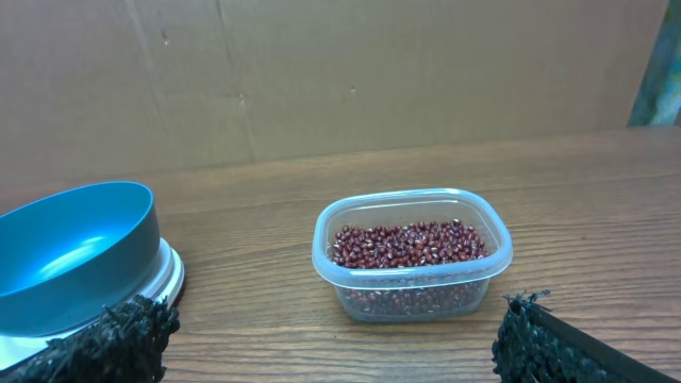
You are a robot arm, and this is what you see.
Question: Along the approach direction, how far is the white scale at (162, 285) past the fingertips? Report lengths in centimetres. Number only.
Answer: 18.9

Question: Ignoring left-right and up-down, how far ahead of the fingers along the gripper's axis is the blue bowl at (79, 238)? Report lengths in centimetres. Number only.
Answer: 24.0

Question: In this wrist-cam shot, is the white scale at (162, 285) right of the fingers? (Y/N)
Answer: N.

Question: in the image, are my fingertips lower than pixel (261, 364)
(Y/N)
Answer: N.

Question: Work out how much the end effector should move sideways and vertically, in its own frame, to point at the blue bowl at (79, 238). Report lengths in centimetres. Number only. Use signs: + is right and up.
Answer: -28.1, -13.0

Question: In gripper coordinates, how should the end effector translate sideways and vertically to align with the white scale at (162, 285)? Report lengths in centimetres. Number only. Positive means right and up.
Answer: -17.0, -15.0

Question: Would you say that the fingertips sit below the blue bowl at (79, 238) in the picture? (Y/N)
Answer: Y.

